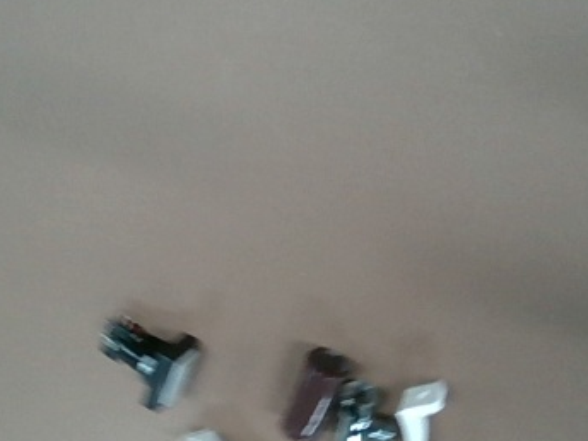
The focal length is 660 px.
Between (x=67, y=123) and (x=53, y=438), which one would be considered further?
(x=53, y=438)

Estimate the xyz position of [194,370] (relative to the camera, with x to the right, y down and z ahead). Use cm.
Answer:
(-7.1, 10.7, 46.3)

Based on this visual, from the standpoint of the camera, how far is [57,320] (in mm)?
477

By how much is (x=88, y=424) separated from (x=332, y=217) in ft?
0.886

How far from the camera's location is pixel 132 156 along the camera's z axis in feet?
1.359

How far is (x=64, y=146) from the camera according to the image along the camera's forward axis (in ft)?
1.389

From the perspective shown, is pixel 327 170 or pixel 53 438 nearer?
pixel 327 170

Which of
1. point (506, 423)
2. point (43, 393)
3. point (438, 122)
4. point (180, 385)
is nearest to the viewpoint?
point (438, 122)

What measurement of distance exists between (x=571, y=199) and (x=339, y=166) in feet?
0.415

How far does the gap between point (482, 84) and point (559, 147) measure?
0.052 m

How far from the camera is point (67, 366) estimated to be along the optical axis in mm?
490

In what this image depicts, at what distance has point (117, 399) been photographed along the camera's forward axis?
489mm

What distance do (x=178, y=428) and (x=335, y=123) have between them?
0.260m

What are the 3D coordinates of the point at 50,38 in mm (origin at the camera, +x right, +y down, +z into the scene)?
(-143, -106, 400)

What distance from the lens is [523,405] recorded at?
0.407m

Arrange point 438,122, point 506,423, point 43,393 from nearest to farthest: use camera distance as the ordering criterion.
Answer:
point 438,122
point 506,423
point 43,393

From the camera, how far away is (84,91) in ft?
1.334

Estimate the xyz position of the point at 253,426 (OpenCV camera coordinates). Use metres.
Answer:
(-0.029, 0.149, 0.467)

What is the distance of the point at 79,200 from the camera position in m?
0.434

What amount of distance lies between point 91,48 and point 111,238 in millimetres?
119

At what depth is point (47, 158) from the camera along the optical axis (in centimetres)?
43.0

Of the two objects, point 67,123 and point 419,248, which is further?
point 67,123

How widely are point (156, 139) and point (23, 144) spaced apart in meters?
0.095
